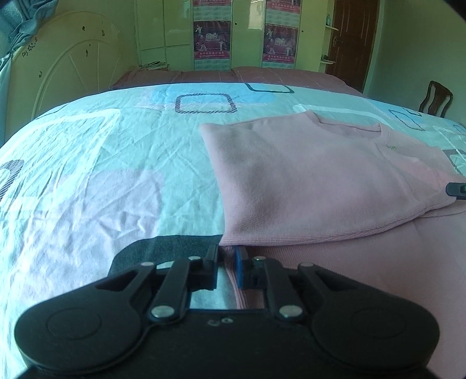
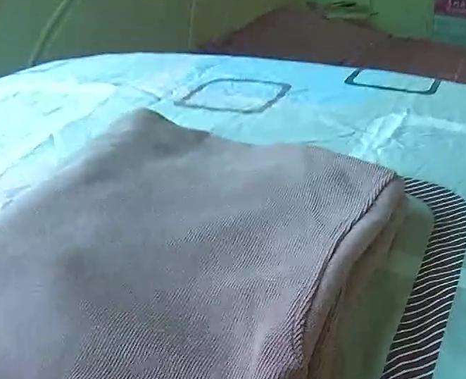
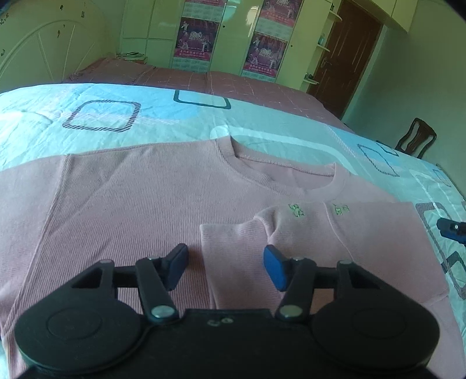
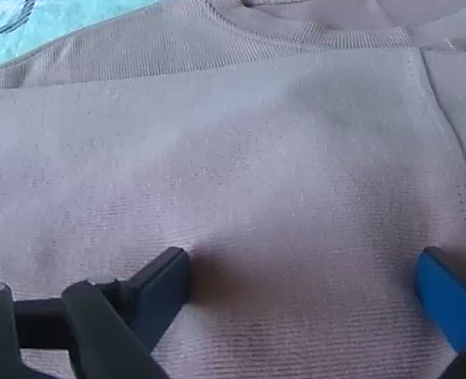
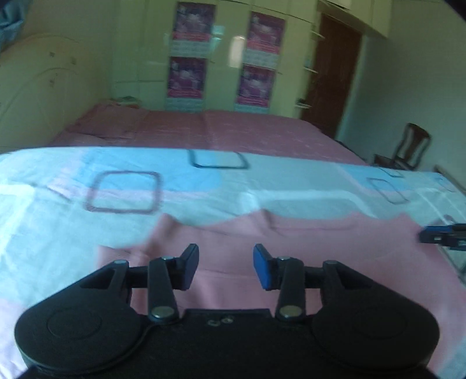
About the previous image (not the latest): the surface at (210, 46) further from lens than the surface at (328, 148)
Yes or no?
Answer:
yes
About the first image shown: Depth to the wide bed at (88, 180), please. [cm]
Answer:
20.7 centimeters
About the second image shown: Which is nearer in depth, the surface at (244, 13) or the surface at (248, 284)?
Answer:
the surface at (248, 284)
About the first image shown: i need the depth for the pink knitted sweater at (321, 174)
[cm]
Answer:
22.5 centimeters
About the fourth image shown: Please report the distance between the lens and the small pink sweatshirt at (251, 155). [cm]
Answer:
19.3 centimeters
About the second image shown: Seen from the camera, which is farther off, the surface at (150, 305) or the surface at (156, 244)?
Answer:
the surface at (156, 244)
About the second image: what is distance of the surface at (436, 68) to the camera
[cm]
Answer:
158.9 centimeters
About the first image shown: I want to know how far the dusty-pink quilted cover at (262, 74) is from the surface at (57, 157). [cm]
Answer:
158.4 centimeters
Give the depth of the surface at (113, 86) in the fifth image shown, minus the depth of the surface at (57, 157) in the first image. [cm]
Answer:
159.7 centimeters
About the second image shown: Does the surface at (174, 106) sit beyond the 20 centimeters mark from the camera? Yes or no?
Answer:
yes
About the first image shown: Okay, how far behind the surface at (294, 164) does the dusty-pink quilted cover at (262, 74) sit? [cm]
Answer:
120.9 centimeters
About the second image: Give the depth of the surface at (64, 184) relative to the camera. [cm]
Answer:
30.6 centimeters
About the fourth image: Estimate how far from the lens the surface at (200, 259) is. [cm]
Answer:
16.6 centimeters
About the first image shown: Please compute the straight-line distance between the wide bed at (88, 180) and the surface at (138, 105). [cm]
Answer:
21.7 centimeters
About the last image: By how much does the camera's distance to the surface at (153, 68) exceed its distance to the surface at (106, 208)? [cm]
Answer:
157.6 centimeters
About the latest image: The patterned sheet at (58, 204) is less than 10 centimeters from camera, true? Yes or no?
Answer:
no
